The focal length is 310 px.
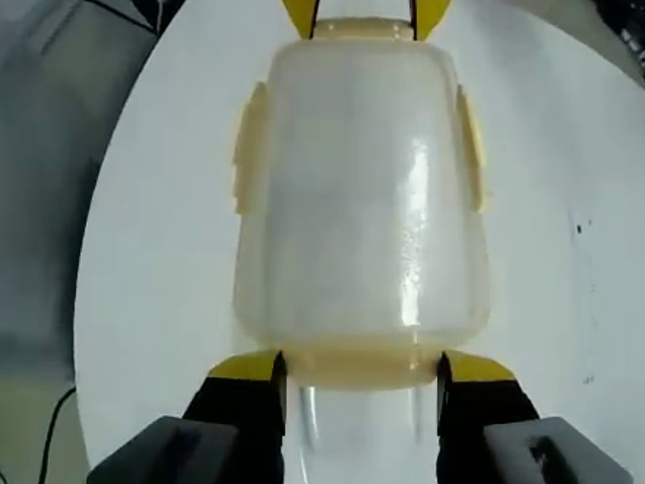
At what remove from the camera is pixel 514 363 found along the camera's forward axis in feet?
0.878

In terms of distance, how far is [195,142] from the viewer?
11.25 inches

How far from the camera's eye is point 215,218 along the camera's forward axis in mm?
273

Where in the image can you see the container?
(359, 186)

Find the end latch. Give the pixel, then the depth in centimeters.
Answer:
(363, 367), 12.1 centimeters

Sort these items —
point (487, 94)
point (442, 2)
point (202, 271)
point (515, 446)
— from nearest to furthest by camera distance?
point (515, 446) < point (442, 2) < point (202, 271) < point (487, 94)

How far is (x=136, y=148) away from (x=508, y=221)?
416mm

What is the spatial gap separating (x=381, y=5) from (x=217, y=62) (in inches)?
10.25

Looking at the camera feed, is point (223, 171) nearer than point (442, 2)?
No

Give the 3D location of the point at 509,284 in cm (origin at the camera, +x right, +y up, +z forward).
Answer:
(19.7, -4.9, 28.5)

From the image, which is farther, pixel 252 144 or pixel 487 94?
pixel 487 94

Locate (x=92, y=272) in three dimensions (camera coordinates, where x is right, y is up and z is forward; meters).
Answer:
(-0.234, -0.036, 0.249)

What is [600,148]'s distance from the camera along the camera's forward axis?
1.154 feet

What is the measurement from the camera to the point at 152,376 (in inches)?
9.32

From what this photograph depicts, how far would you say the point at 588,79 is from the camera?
397 millimetres

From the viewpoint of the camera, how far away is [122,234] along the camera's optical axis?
260 mm

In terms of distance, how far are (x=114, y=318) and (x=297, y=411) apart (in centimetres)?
19.1

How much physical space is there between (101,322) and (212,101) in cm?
25.7

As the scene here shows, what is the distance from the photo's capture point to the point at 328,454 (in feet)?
0.778
